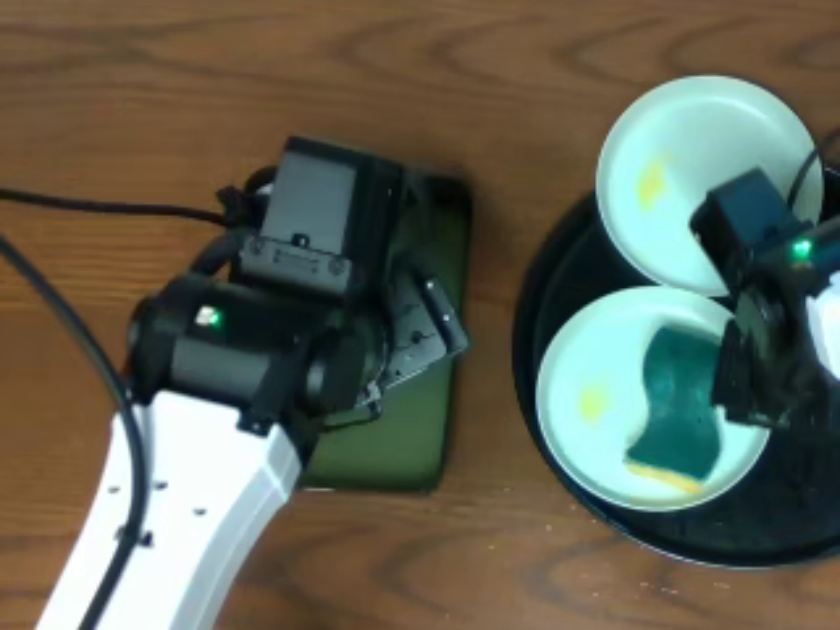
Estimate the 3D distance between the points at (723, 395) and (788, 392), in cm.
5.8
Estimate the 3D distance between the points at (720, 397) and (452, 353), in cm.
21.5
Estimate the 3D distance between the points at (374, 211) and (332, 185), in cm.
3.0
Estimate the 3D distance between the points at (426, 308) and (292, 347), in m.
0.185
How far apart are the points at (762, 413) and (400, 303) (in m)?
0.276
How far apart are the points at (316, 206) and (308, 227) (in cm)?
1.0
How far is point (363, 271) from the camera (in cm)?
56.1
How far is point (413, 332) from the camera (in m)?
0.661
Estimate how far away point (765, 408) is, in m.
0.811
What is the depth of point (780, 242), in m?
0.716
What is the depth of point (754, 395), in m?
0.814
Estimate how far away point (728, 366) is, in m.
0.822
